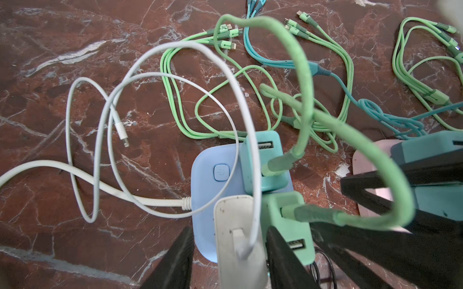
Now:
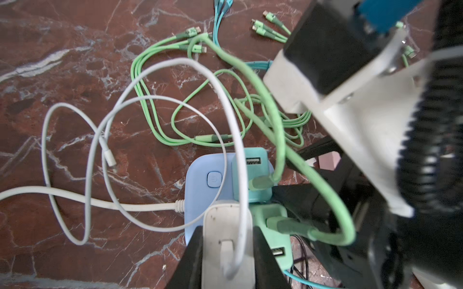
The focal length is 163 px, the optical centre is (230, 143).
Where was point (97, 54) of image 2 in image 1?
[131, 46]
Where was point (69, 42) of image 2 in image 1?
[107, 34]
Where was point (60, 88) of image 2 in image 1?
[94, 76]
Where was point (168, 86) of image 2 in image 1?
[196, 80]
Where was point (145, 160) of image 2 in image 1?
[167, 152]
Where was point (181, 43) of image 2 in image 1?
[211, 39]
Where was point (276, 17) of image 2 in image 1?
[311, 17]
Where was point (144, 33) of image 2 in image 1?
[176, 28]
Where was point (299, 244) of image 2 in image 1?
[326, 263]
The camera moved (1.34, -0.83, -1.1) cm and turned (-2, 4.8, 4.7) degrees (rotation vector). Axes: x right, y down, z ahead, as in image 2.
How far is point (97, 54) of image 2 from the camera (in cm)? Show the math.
Same point in image 1: (131, 46)
Lens distortion: small, but non-square pixels can throw off triangulation
Estimated depth ≈ 21.9 cm
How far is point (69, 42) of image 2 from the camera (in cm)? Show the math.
Same point in image 1: (107, 34)
Lens distortion: small, but non-square pixels can throw off triangulation
Estimated depth ≈ 21.7 cm
